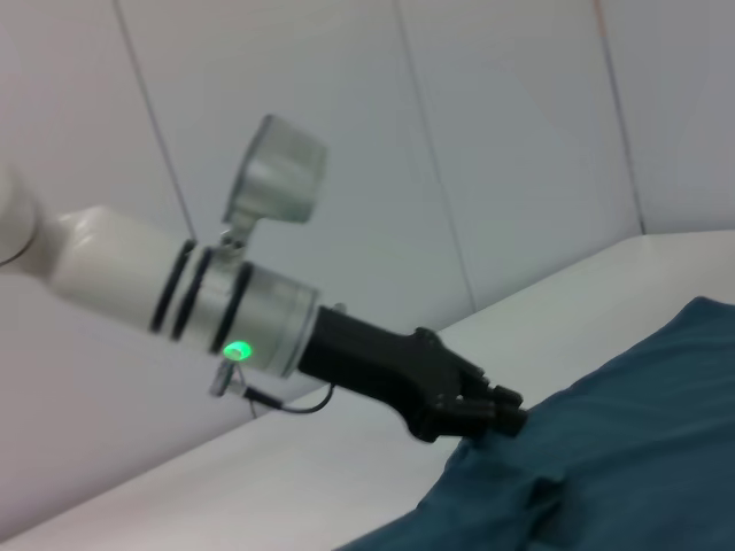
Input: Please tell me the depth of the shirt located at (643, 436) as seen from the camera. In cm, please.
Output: About 57 cm.
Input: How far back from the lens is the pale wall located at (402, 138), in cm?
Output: The camera is 101 cm from the pale wall located at (402, 138).
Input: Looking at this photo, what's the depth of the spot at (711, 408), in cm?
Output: Estimated at 58 cm.
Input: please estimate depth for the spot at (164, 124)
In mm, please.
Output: The depth is 841 mm.
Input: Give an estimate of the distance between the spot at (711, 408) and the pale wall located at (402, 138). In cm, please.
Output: Just about 58 cm.
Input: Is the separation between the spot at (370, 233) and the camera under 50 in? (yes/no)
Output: Yes.
